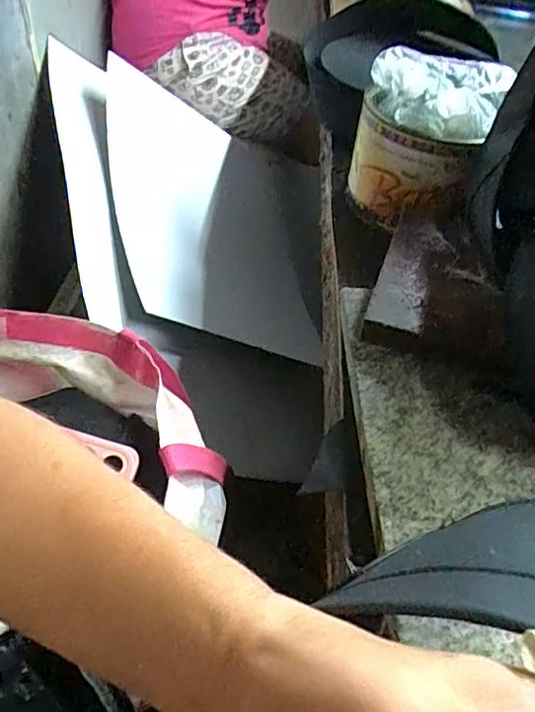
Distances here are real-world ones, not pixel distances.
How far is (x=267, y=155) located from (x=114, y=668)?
44.05 inches

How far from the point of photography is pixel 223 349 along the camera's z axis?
2.441 feet

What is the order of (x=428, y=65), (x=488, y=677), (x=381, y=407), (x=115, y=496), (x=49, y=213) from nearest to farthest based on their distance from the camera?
(x=488, y=677)
(x=115, y=496)
(x=381, y=407)
(x=428, y=65)
(x=49, y=213)

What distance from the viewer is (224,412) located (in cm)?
78.5

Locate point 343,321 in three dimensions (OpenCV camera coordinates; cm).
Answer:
(6.0, -2.7, 44.5)

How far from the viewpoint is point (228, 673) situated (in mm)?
155

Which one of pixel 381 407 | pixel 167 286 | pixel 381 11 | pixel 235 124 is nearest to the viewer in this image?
pixel 381 407

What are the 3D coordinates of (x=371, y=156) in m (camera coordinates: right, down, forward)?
(0.099, -0.191, 0.532)

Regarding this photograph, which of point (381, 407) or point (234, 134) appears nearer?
point (381, 407)

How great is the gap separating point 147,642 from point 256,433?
62.4 centimetres

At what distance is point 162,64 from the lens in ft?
3.450

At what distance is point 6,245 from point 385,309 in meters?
0.640

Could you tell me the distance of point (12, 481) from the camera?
22.5 centimetres

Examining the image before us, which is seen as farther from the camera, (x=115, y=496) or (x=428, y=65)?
(x=428, y=65)

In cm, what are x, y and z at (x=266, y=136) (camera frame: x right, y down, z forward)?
(-0.3, -45.7, 115.8)

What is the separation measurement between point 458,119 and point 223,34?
750mm

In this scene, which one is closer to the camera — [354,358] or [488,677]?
[488,677]

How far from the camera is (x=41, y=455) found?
0.234m

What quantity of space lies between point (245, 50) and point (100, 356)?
2.817ft

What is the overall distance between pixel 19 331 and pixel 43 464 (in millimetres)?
282

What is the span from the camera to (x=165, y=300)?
1036 millimetres

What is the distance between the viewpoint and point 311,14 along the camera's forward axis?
1176mm

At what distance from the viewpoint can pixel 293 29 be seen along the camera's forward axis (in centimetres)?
119.2
